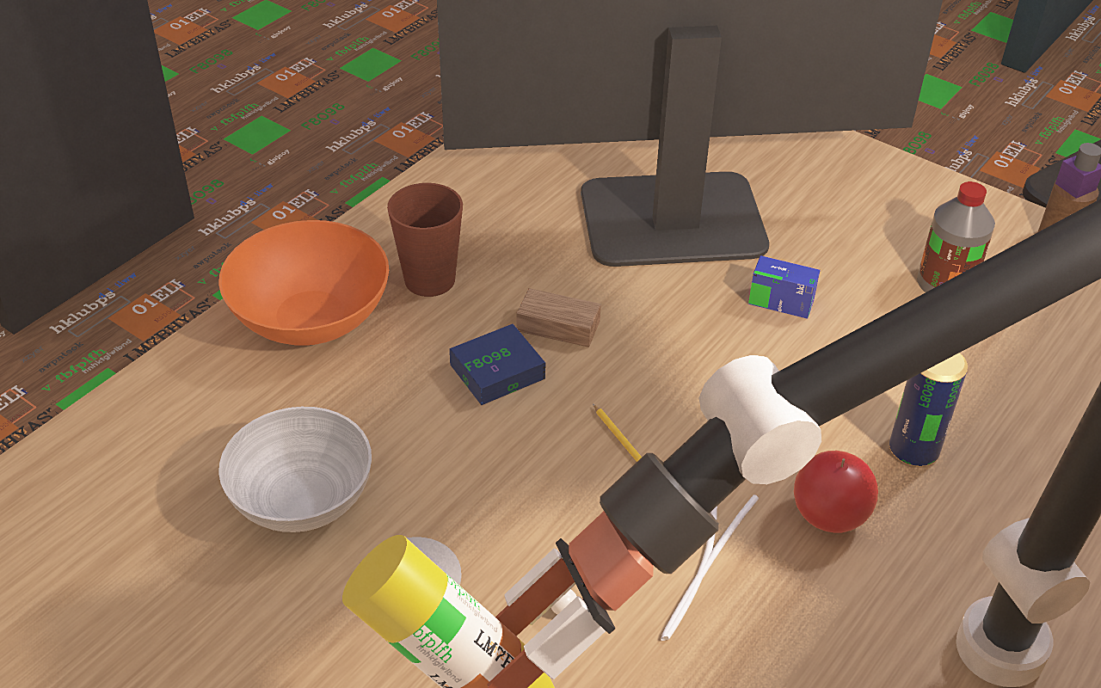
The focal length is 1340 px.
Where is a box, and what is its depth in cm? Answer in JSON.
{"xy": [497, 364], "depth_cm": 145.8}
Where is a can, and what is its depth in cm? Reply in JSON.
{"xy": [927, 412], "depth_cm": 133.6}
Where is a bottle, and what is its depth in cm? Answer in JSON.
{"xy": [956, 236], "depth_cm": 152.0}
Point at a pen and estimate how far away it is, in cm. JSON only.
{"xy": [618, 433], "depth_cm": 141.4}
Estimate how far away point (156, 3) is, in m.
3.48
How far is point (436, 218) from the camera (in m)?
1.57
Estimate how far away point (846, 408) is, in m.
0.91
